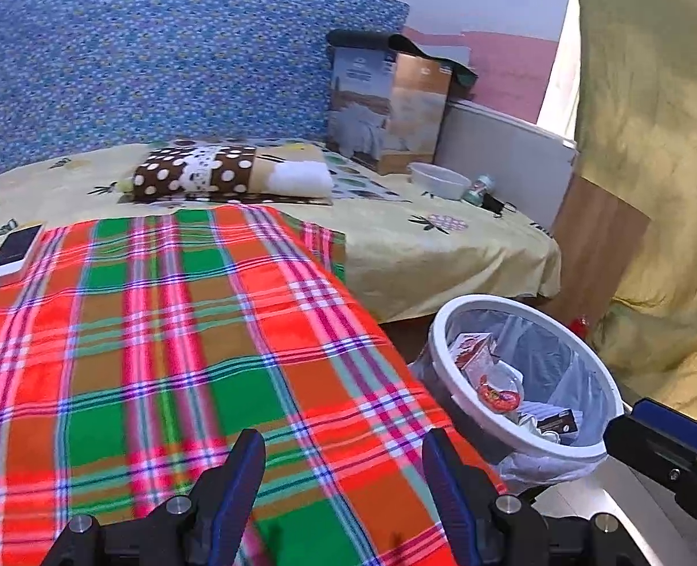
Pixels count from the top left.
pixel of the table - (132, 355)
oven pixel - No oven in view
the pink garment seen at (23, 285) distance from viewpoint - Not in frame
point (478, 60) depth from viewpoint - 124.0 cm
